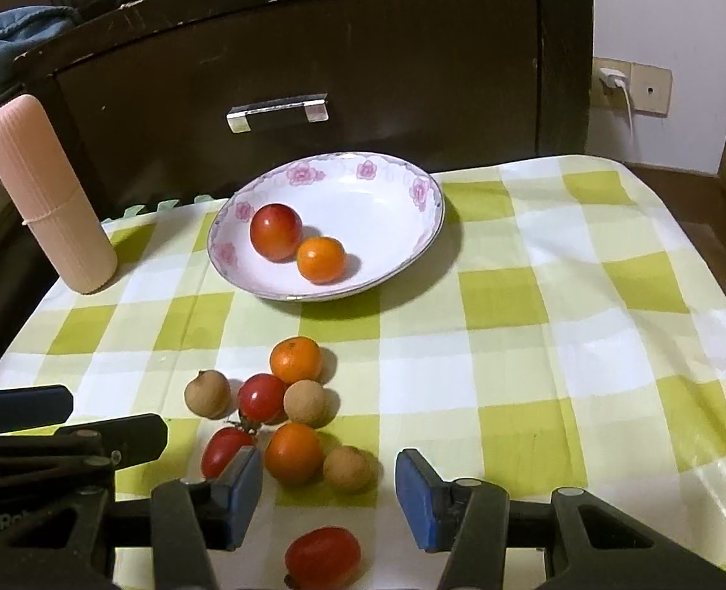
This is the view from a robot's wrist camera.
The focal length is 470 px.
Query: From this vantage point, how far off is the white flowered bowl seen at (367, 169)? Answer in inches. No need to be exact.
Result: Around 17 inches.
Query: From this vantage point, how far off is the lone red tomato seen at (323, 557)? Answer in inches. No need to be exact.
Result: Around 7 inches.
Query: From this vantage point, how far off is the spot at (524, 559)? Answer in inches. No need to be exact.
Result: Around 8 inches.
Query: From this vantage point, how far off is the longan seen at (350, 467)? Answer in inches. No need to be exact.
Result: Around 9 inches.
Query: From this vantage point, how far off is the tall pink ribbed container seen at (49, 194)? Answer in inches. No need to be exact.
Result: Around 13 inches.
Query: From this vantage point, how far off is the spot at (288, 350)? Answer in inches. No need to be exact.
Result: Around 11 inches.
